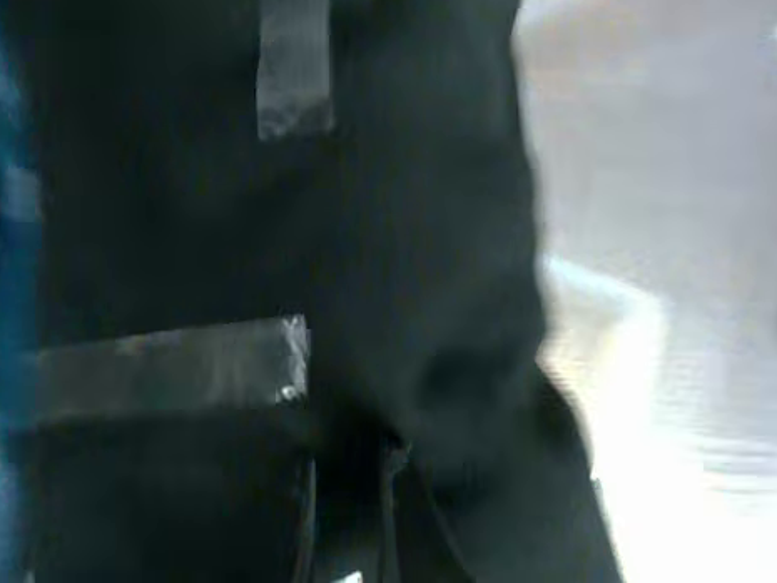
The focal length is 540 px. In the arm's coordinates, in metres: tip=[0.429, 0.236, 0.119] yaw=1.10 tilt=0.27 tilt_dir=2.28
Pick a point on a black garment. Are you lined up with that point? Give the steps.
Black garment: at (356, 226)
Spot straight below the gripper: (307, 395)
Error right in the picture ≈ 0.014 m
Error up in the picture ≈ 0.039 m
Picture right, in the arm's axes = (cos(yaw), sin(yaw)) = (cos(1.10), sin(1.10)) = (0.454, 0.891)
Picture up, in the arm's axes = (-sin(yaw), cos(yaw)) = (-0.891, 0.454)
Move = error right · picture right + error up · picture up = 0.014 · (0.454, 0.891) + 0.039 · (-0.891, 0.454) = (-0.028, 0.030) m
New position = tip + move = (0.429, 0.236) + (-0.028, 0.030) = (0.401, 0.266) m
Length of the move = √((-0.028)² + 0.030²) = 0.041 m
Lined up (within 0.02 m)? 0.041 ≥ 0.02, so no
